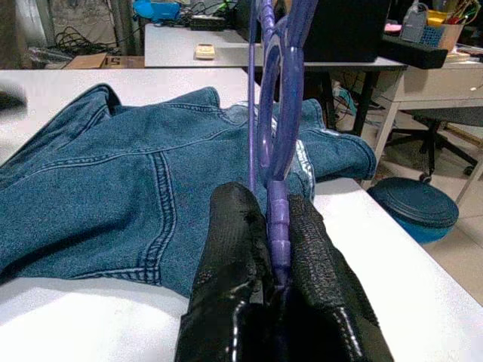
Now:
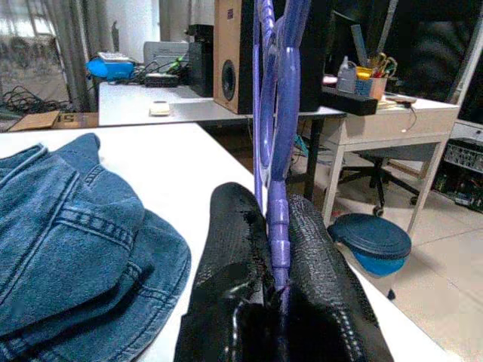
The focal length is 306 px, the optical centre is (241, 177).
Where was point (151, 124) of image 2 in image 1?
[196, 67]
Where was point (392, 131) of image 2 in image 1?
[459, 89]
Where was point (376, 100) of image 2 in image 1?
[445, 51]
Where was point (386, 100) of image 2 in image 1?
[457, 52]
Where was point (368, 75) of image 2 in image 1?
[441, 20]
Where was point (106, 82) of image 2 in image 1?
[152, 24]
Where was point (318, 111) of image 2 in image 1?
[374, 63]
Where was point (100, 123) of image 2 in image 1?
[146, 65]
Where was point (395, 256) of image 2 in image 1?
[438, 225]
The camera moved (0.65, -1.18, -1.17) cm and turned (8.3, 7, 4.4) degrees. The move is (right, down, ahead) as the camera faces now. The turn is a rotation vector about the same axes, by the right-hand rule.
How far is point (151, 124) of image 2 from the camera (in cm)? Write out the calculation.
Match in image 1: (196, 67)
Lens distortion: small
Corrected for the turn = (196, 67) rotated by (-8.3, -7, -4.4) degrees = (153, 118)
Disparity in y = 118 - 124 = -6 px, too small to triangulate
Depth by eye ≈ 71.4 cm
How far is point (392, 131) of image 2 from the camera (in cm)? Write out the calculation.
Match in image 1: (459, 89)
Lens distortion: small
Corrected for the turn = (459, 89) rotated by (-8.3, -7, -4.4) degrees = (396, 127)
Disparity in x = 396 - 392 = 4 px, too small to triangulate
Depth by eye ≈ 99.9 cm
